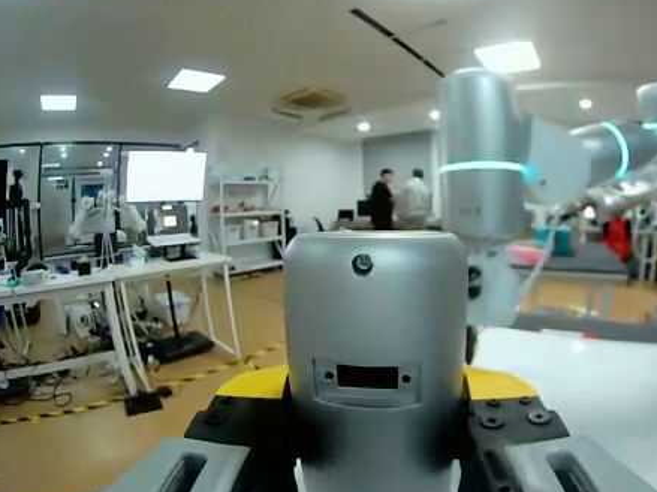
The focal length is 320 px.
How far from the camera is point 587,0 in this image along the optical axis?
116.9 centimetres

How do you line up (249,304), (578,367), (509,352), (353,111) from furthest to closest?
(353,111)
(249,304)
(509,352)
(578,367)

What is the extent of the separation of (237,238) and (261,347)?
266.8 centimetres

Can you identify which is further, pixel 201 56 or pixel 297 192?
pixel 297 192

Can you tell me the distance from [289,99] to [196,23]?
2.182m

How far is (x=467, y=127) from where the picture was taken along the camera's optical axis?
281mm

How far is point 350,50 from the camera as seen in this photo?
2711 mm

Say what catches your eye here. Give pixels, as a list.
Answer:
- probe (376, 370)

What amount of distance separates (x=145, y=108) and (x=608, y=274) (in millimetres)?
5446

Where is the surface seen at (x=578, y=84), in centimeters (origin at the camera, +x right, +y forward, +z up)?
(283.9, 247.9, 191.3)

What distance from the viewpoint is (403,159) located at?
5591 mm

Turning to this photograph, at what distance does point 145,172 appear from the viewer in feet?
6.247

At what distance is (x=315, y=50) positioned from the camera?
8.889 ft

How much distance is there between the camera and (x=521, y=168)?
0.277m

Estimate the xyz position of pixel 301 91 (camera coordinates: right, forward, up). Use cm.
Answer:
(-41.8, 385.6, 202.5)

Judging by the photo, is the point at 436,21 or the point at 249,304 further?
the point at 249,304

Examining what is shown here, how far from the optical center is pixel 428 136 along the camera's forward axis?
206.99 inches

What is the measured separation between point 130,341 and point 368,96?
13.036 feet
